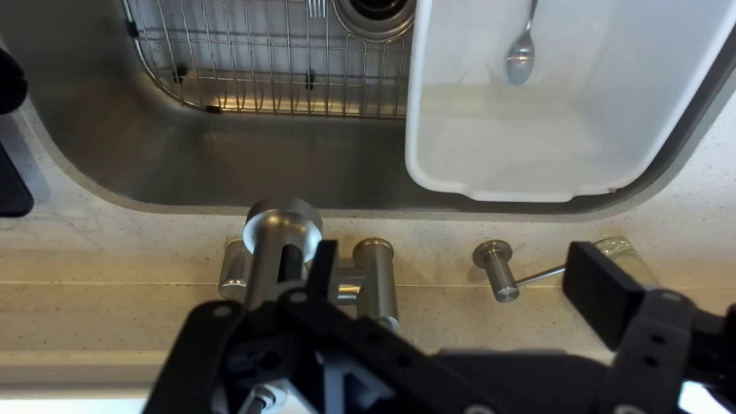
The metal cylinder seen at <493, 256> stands 2.8 inches high.
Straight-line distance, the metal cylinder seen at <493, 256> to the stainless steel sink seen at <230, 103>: 17.9 inches.
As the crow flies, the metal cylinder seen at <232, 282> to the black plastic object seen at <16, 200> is 8.6 inches.
